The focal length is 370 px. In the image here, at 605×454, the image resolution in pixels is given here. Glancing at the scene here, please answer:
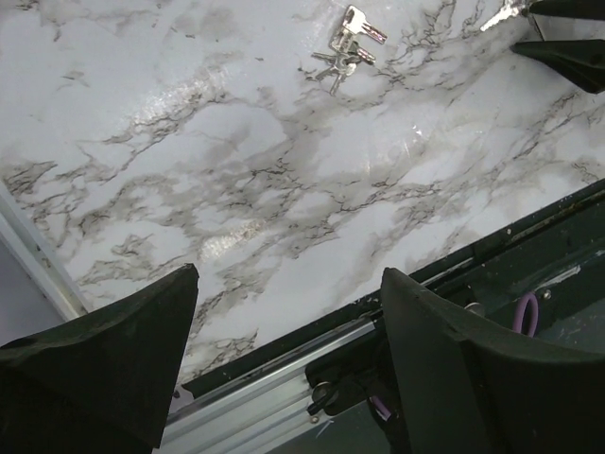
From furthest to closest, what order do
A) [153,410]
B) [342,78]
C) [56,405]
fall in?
[342,78], [153,410], [56,405]

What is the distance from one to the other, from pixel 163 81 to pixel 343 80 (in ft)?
0.48

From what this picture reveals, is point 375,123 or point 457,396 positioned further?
point 375,123

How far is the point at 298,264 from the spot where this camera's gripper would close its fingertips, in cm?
20.2

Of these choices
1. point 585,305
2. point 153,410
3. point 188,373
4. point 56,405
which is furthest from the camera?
point 585,305

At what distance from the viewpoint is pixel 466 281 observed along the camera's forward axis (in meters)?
0.40

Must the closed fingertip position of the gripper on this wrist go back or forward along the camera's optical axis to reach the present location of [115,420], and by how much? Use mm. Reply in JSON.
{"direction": "back", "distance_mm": 66}

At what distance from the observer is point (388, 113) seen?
0.33 meters

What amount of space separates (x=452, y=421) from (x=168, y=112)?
287 mm

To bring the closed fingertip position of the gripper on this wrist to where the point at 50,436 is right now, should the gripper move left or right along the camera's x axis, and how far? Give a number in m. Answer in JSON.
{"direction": "left", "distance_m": 0.039}

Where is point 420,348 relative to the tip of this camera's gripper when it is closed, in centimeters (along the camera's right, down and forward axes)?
(3.7, 1.3, -5.0)

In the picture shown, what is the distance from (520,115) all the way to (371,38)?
0.552ft

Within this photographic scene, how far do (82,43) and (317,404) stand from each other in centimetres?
38.5

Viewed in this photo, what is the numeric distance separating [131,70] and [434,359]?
0.29m

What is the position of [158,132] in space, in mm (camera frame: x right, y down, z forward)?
(-117, -78, 293)

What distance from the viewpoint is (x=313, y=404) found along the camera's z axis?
392 millimetres

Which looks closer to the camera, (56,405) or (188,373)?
(56,405)

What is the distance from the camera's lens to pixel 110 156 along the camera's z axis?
0.953ft

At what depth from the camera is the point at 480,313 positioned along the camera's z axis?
16.01 inches

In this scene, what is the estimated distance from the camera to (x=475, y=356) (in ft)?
0.23

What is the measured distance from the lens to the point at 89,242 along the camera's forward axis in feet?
1.00

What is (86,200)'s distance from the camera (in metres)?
0.30

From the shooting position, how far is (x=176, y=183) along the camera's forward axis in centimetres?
30.7

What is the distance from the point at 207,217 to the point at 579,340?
1.564 feet

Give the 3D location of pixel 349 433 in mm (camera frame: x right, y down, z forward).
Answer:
(51, 233, 423)

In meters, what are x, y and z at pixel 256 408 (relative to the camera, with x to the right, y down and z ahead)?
(-0.051, 0.186, 0.389)

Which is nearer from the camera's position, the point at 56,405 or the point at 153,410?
the point at 56,405
